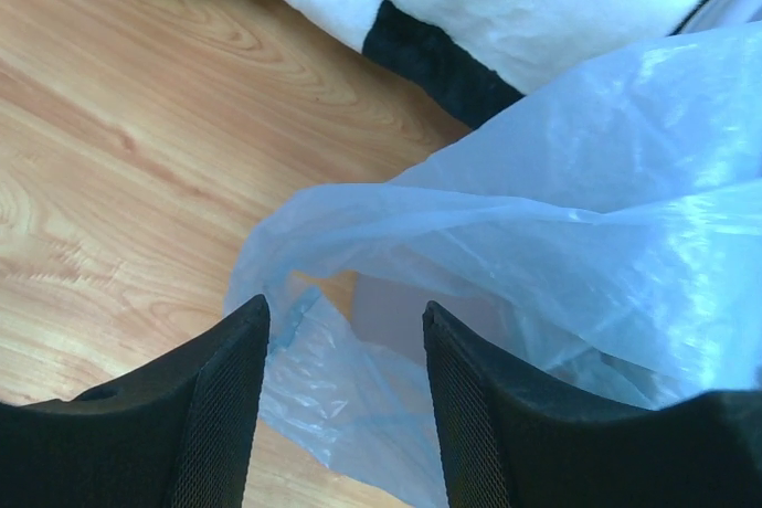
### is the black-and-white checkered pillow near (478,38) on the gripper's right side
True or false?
True

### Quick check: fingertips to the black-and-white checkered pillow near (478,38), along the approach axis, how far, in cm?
20.4 cm

